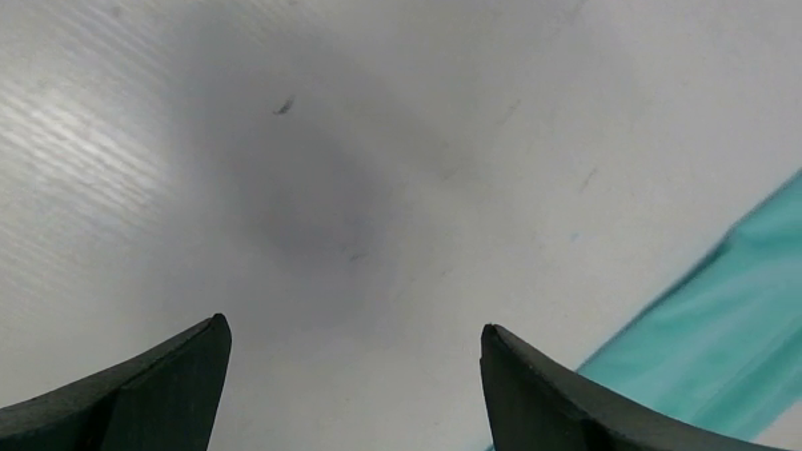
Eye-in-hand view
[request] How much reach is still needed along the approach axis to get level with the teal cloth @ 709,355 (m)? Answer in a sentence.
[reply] The fingertips would come level with the teal cloth @ 709,355 after a forward move of 0.098 m.
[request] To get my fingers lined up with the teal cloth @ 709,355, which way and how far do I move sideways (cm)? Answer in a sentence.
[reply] Compared with the fingertips, the teal cloth @ 709,355 sits off to the side by 22.9 cm right.
